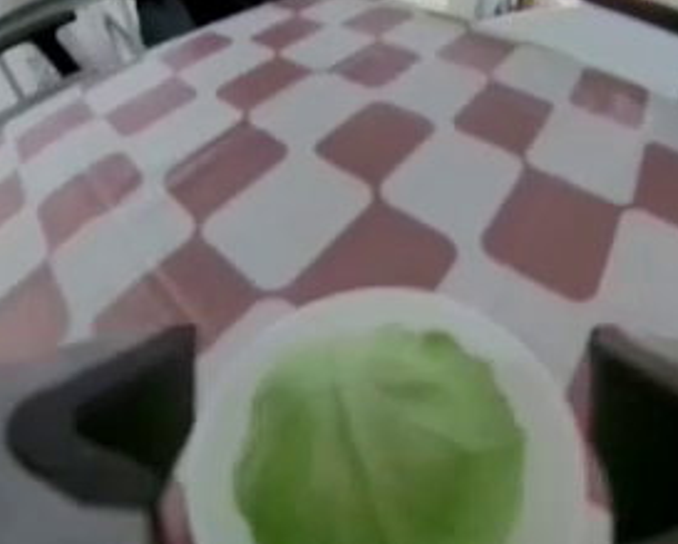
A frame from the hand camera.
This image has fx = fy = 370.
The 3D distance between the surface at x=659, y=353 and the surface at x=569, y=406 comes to 11 centimeters.
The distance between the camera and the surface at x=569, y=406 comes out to 16 centimeters.
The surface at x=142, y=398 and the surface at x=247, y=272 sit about 14 centimeters from each other.
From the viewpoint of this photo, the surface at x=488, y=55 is 30 centimeters away.
